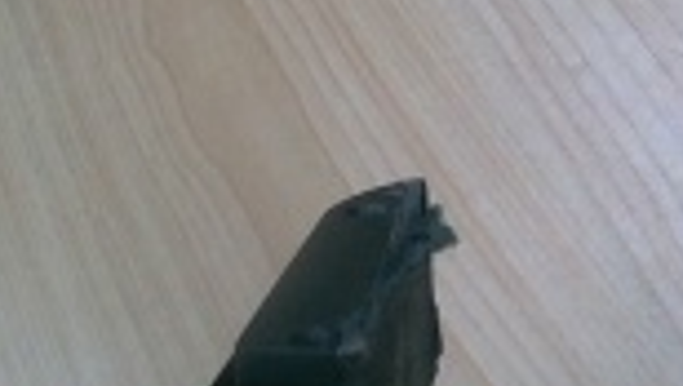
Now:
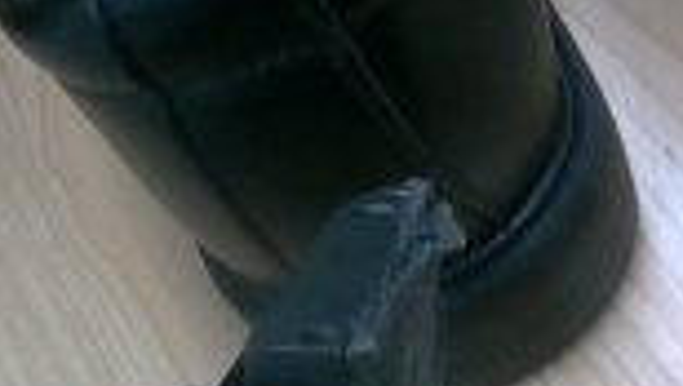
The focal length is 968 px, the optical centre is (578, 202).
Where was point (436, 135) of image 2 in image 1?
moved
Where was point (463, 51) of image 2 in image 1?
moved
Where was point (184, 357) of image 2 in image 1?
hidden
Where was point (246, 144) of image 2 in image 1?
moved
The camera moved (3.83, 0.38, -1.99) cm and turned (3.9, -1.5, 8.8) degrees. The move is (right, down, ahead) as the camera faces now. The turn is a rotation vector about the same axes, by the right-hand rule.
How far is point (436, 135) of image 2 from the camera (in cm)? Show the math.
Match in image 1: it moved, so can't triangulate
Depth by eye ≈ 12.8 cm
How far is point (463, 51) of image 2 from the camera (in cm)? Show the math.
Match in image 1: it moved, so can't triangulate
Depth by eye ≈ 13.3 cm
